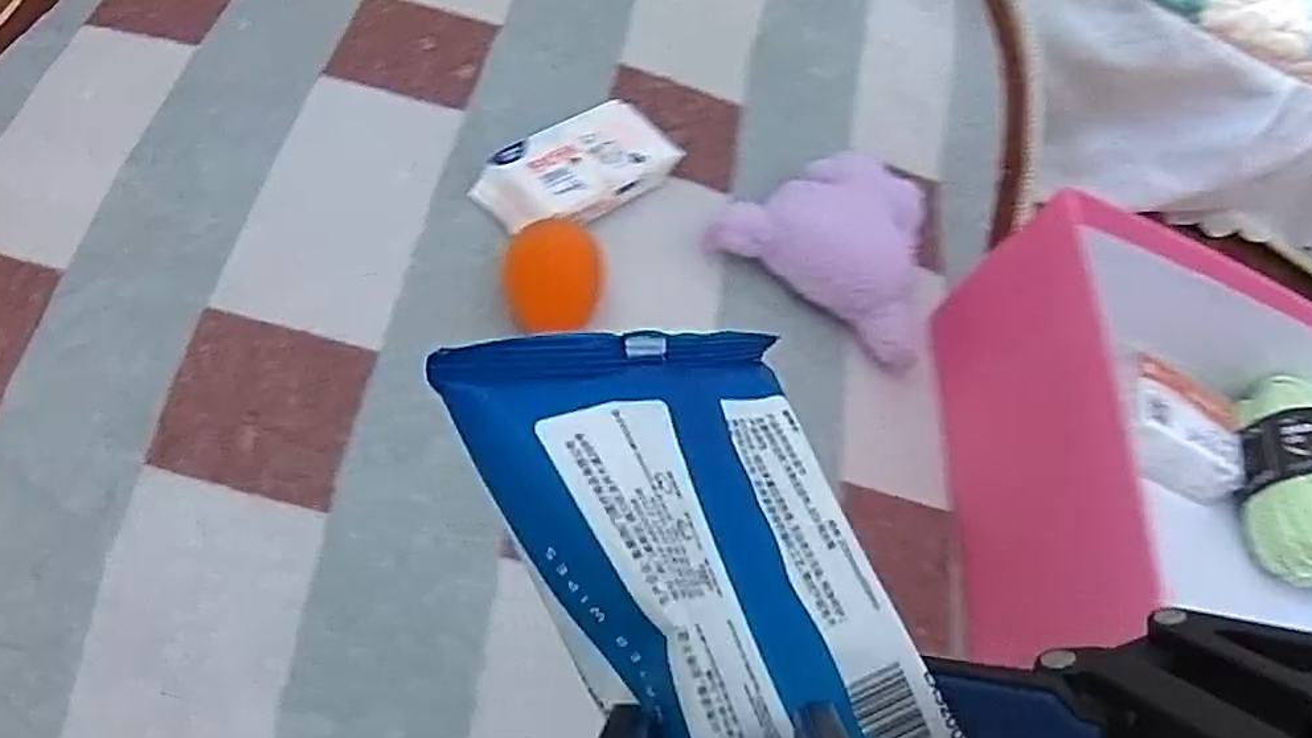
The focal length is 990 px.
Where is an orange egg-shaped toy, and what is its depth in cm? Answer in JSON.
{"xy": [554, 258], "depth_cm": 36.5}
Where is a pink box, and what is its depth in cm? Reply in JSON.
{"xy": [1075, 545], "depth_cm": 35.0}
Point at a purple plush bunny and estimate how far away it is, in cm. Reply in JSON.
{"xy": [833, 229], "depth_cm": 42.5}
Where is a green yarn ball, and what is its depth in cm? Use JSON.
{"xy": [1311, 527], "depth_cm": 46.1}
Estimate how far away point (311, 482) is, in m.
0.327
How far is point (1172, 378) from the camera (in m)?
0.489
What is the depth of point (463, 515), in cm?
34.5
